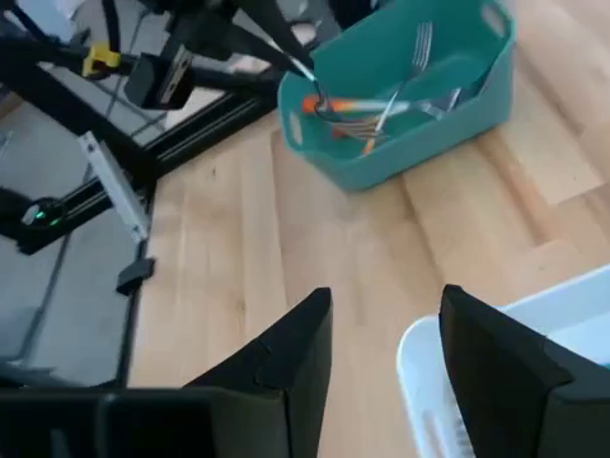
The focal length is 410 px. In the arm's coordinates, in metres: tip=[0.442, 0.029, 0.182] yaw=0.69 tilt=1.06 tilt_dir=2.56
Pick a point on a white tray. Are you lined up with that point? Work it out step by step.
White tray: at (599, 312)
Spot straight below the gripper: (517, 426)
Error right in the picture ≈ 0.061 m
Error up in the picture ≈ 0.056 m
Picture right, in the arm's axes = (cos(yaw), sin(yaw)) = (cos(0.69), sin(0.69)) = (0.771, 0.637)
Picture up, in the arm's axes = (-sin(yaw), cos(yaw)) = (-0.637, 0.771)
Move = error right · picture right + error up · picture up = 0.061 · (0.771, 0.637) + 0.056 · (-0.637, 0.771) = (0.011, 0.082) m
Target = tip + move = (0.442, 0.029) + (0.011, 0.082) = (0.453, 0.111) m
Distance to move = √(0.011² + 0.082²) = 0.083 m
Lined up (within 0.02 m)? 0.083 ≥ 0.02, so no
